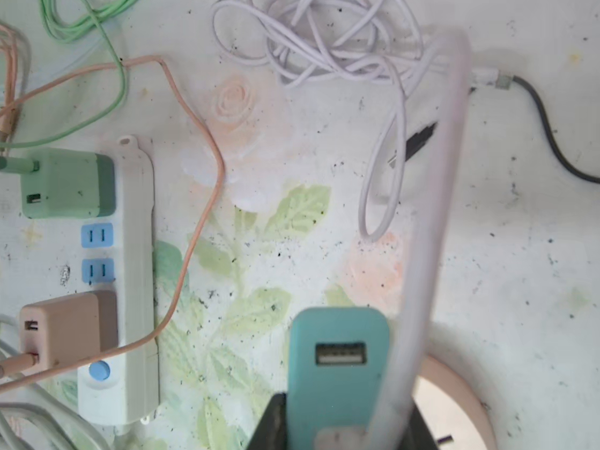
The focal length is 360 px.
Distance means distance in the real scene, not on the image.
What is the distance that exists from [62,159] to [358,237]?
191 millimetres

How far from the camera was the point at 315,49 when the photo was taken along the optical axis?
0.738 feet

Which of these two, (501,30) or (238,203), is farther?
(238,203)

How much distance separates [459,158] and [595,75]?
0.075m

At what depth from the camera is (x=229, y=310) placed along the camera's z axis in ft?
0.874

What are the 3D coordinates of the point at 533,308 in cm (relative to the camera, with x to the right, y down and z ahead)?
(12.2, 4.0, 17.6)

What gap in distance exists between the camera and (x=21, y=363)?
0.231 meters

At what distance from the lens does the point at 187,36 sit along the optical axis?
0.283 meters

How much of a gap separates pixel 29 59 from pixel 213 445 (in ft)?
1.219

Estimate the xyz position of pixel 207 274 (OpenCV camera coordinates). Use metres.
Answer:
(-0.065, 0.033, 0.275)

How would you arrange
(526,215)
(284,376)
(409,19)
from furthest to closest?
(284,376)
(409,19)
(526,215)

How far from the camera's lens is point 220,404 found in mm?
270

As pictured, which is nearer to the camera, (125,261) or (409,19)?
(409,19)

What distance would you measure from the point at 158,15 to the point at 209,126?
0.104m

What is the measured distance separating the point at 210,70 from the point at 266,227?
12.0cm

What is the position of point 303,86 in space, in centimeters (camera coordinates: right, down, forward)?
(0.3, -8.6, 23.6)

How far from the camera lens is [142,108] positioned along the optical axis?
0.306m

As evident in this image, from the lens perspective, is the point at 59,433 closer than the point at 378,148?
No

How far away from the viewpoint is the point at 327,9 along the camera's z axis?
0.748ft

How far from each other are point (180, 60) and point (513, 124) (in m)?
0.243

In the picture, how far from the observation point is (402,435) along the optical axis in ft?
0.257

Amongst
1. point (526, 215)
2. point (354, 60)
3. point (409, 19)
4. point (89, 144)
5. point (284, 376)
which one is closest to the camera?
point (526, 215)

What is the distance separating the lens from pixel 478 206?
18.8 centimetres
